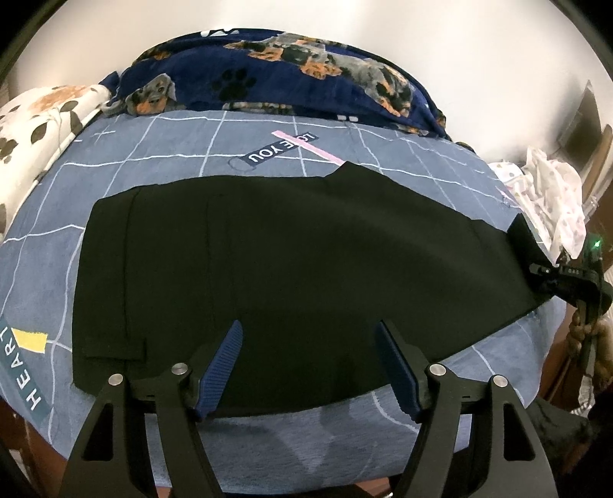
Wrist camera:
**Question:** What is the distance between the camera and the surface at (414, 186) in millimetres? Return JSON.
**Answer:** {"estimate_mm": 331}

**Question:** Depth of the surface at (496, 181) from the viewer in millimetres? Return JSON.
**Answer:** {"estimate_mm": 540}

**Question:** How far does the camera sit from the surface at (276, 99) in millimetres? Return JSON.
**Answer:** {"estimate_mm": 359}

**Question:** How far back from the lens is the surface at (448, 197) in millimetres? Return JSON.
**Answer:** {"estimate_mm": 348}

